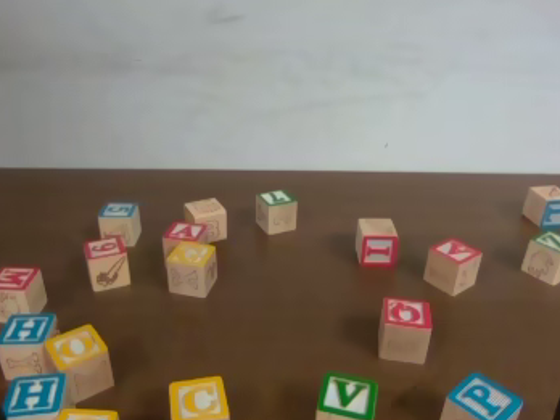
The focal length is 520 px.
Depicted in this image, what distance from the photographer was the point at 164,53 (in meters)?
0.567

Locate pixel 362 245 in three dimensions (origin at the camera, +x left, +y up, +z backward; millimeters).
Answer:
(-69, -30, -439)

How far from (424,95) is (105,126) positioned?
0.363 meters

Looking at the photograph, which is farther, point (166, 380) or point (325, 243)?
point (325, 243)

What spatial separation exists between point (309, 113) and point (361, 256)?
0.713 ft

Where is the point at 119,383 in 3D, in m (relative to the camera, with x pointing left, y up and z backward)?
(0.101, -0.110, -0.320)

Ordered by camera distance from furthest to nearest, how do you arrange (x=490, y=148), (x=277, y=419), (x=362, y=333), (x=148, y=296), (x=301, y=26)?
1. (x=490, y=148)
2. (x=301, y=26)
3. (x=148, y=296)
4. (x=362, y=333)
5. (x=277, y=419)

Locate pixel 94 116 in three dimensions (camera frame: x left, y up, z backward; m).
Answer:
(0.213, 0.106, -0.597)

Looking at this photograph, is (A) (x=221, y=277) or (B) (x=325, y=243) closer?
(A) (x=221, y=277)

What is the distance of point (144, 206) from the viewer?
539 mm

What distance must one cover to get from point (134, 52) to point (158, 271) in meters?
0.262

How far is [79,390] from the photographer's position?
0.996 ft

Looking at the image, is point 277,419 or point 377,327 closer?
point 277,419

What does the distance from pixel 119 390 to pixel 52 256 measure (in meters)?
0.181

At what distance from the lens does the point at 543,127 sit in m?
0.614

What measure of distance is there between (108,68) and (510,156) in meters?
0.473

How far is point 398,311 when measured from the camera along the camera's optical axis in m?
0.347

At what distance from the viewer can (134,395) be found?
12.31 inches

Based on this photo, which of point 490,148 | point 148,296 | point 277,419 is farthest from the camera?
point 490,148

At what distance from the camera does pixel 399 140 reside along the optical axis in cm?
61.7

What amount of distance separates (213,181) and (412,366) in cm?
33.4

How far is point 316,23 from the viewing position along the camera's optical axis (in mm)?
556

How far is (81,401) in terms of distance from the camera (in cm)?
30.7
